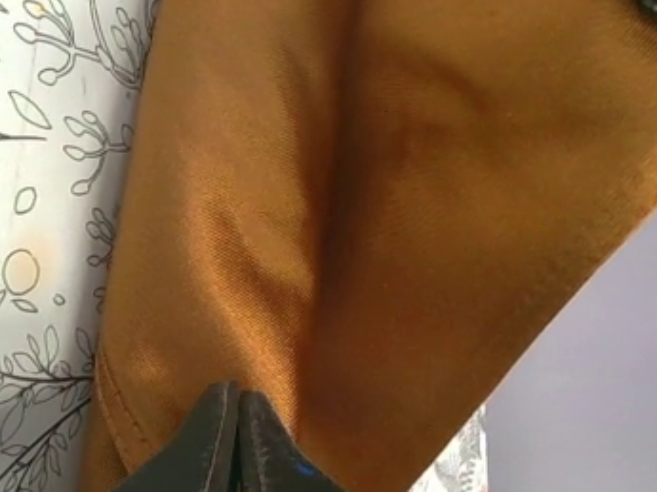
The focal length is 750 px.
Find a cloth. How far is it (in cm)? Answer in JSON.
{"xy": [418, 111], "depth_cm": 15.2}
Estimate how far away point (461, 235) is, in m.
0.146
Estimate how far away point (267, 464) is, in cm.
10.1
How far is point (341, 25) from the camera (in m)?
0.165
